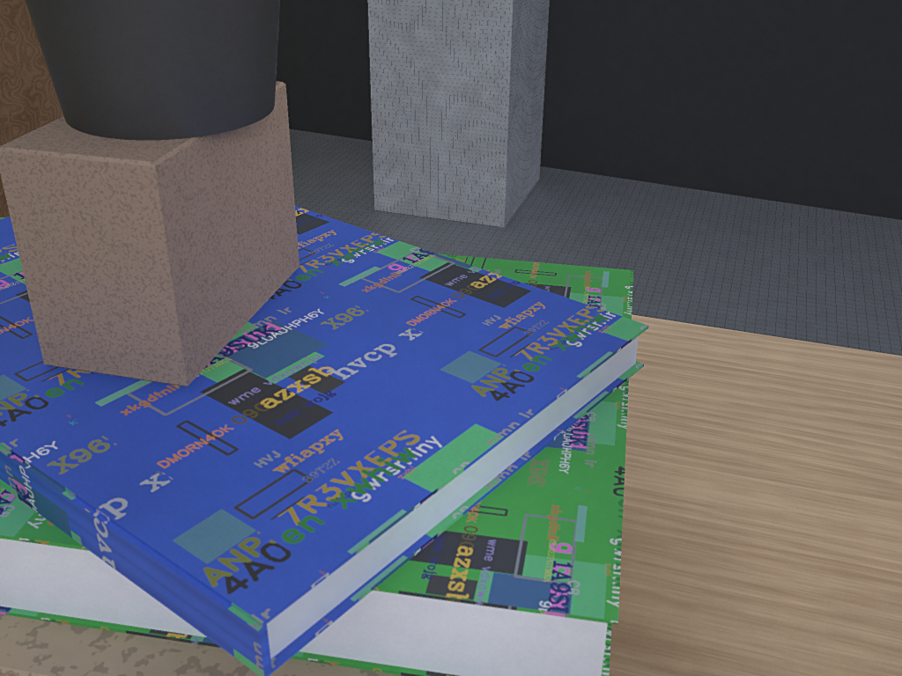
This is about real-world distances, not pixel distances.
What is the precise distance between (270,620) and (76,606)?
7.1 centimetres

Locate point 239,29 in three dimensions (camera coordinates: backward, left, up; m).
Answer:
(-0.225, 0.049, 0.072)

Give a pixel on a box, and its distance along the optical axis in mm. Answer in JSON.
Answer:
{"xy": [150, 242], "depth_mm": 226}

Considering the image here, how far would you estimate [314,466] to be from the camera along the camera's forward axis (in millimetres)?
217

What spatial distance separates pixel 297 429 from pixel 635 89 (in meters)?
3.16

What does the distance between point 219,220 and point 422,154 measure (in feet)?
8.97

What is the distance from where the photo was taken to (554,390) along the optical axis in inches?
9.66

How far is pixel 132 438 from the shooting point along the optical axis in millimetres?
226

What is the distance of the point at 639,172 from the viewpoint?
10.906 feet

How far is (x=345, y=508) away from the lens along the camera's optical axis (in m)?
0.20

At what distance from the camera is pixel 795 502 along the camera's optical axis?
1.291 feet

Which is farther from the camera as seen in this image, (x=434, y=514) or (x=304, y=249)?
(x=304, y=249)

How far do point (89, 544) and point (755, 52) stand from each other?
3.12 metres

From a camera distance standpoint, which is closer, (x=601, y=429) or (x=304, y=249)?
(x=601, y=429)

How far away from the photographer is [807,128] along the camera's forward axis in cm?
304.0

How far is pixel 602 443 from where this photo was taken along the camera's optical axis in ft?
0.82

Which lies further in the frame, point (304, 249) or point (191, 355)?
point (304, 249)

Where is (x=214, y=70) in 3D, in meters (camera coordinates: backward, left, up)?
(-0.226, 0.055, 0.062)
